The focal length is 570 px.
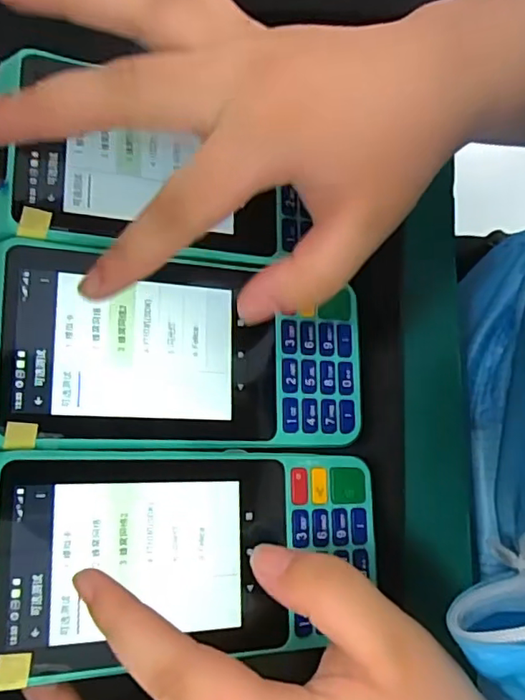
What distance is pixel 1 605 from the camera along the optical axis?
0.571 ft

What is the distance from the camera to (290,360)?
0.229 m

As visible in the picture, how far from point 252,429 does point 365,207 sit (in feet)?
0.298

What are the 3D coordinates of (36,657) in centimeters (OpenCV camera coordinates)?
(-7.2, 9.8, 17.3)

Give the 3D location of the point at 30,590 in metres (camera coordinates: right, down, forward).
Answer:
(-0.075, 0.078, 0.178)

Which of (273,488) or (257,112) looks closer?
(257,112)

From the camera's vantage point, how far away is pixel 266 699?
0.500ft

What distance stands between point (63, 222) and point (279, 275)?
85 mm

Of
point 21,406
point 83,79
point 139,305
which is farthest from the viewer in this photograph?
point 139,305

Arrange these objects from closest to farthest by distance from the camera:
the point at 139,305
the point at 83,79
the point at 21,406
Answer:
the point at 83,79 < the point at 21,406 < the point at 139,305

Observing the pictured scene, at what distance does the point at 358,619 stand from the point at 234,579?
0.056m

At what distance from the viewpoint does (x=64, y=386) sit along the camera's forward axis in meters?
0.198

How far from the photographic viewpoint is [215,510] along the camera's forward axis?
20.5 centimetres

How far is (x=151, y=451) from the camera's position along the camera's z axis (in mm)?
202

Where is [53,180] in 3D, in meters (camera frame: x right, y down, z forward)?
(-0.077, -0.062, 0.211)

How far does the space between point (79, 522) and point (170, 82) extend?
0.470 ft

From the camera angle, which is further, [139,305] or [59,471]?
[139,305]

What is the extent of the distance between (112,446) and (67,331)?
4.4 centimetres

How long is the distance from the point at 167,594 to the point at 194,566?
1.3cm

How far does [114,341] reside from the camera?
208 millimetres

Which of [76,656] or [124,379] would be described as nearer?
[76,656]

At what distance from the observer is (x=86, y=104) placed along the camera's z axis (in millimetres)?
170

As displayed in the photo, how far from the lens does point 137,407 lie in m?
0.206
